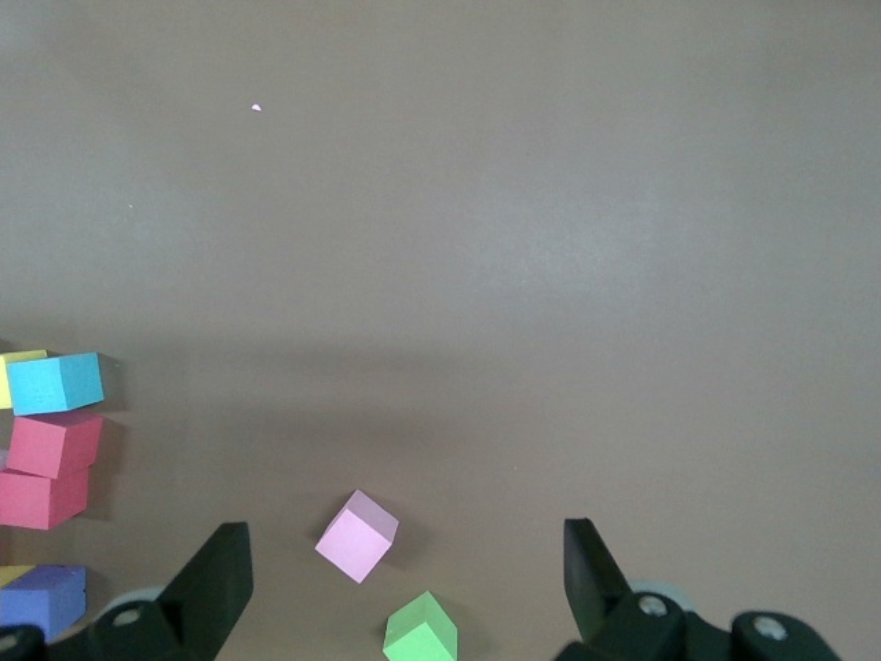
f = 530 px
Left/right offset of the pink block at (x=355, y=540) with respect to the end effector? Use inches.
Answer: left by 3.2 in
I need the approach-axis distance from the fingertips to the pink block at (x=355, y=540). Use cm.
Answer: 38.5 cm
